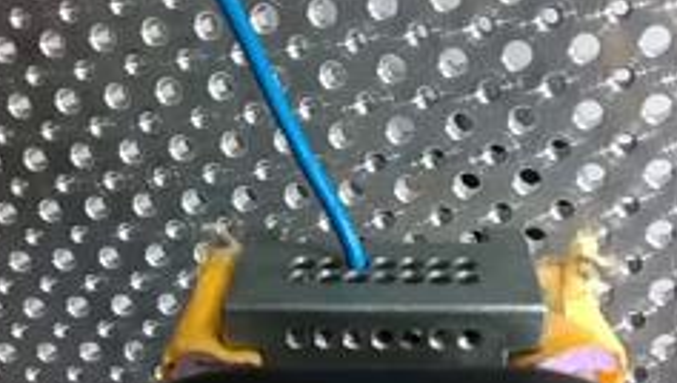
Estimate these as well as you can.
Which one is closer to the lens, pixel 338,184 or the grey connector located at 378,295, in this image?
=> The grey connector located at 378,295, it seems.
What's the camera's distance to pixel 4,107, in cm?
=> About 32.4 cm.
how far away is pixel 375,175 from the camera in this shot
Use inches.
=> Roughly 11.4 in from the viewpoint.
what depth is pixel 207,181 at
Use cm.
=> Its depth is about 30.9 cm.
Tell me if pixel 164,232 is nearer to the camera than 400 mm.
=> Yes.
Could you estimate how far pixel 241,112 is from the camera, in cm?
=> Estimated at 29.7 cm.
